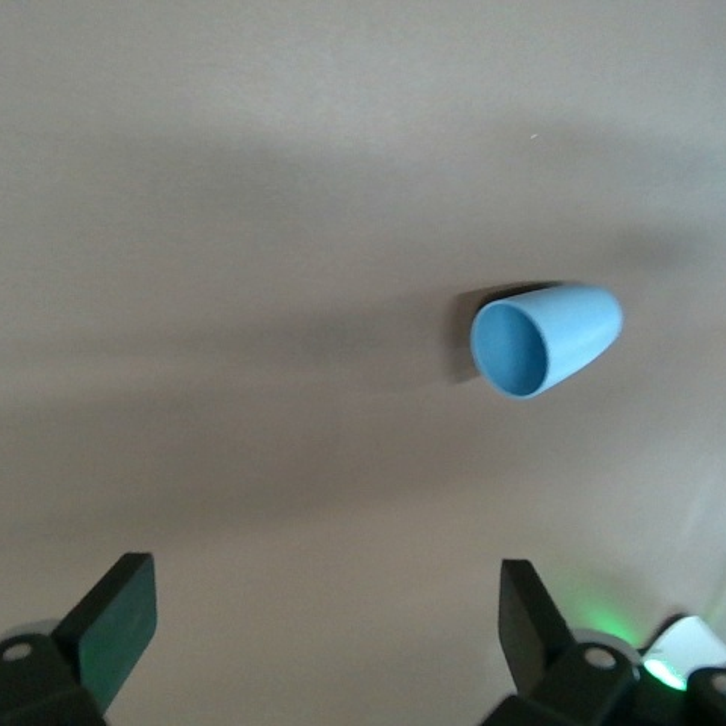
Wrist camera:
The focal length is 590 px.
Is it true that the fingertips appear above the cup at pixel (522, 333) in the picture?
no
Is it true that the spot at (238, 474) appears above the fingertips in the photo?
yes
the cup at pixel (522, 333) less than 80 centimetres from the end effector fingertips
yes
